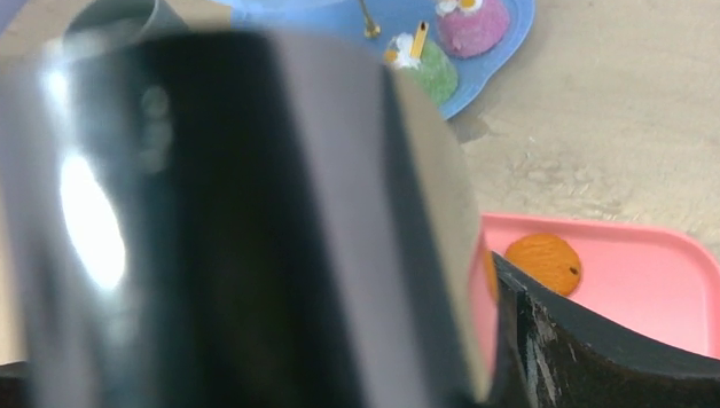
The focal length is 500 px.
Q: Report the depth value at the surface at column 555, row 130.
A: 330 mm
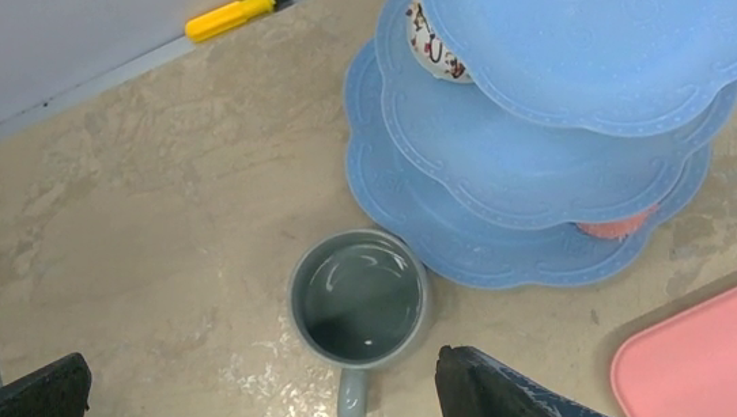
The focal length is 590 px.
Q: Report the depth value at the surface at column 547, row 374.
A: 434 mm
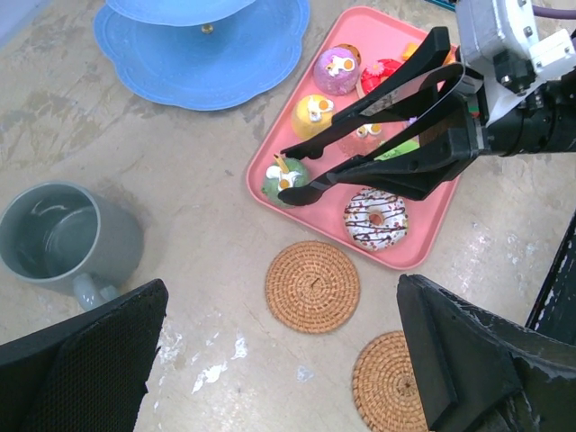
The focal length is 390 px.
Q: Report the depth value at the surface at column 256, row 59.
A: 490 mm
